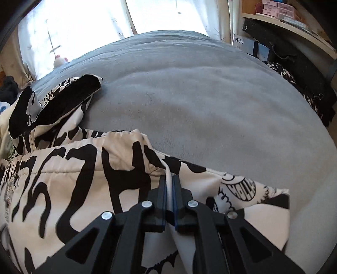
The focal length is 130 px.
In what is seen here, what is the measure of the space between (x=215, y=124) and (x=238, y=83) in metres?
0.148

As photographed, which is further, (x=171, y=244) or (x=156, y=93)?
(x=156, y=93)

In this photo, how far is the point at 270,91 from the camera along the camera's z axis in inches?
8.07

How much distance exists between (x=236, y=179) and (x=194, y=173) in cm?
3.9

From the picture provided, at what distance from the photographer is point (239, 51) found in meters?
0.370

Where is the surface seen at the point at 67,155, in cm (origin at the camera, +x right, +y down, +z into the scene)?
(-12.1, 1.3, 11.7)

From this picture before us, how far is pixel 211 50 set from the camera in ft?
1.108

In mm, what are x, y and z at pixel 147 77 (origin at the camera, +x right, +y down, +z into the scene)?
(-44, -138, 237)

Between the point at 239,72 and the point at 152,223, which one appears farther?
the point at 239,72

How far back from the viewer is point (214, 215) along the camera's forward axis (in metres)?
0.068

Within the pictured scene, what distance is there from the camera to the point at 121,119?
6.68 inches

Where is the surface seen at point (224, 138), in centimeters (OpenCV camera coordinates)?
(6.5, -0.8, 14.3)

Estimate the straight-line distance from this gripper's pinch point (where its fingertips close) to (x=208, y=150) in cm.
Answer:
5.2

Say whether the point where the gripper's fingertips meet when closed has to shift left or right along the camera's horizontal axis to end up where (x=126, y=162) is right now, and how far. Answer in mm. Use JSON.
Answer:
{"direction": "left", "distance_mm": 39}

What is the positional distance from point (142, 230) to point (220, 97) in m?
0.207

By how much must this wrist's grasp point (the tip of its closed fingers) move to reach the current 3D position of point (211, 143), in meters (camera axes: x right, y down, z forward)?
(0.047, -0.038, 0.010)

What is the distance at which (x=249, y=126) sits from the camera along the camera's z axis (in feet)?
0.496

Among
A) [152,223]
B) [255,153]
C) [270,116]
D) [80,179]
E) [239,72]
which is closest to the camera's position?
[152,223]

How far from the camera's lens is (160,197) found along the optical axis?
0.082m

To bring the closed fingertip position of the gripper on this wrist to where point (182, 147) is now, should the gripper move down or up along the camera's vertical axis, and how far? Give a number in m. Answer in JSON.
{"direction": "up", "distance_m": 0.034}

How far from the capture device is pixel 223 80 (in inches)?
8.80

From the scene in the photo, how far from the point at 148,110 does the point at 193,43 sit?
17.30 inches

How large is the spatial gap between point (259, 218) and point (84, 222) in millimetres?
158

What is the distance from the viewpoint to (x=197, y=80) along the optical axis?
0.221m

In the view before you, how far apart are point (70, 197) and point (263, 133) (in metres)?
0.249

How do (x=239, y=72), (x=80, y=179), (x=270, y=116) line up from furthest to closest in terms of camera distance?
1. (x=239, y=72)
2. (x=270, y=116)
3. (x=80, y=179)

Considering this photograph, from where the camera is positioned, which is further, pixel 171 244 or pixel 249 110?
pixel 249 110
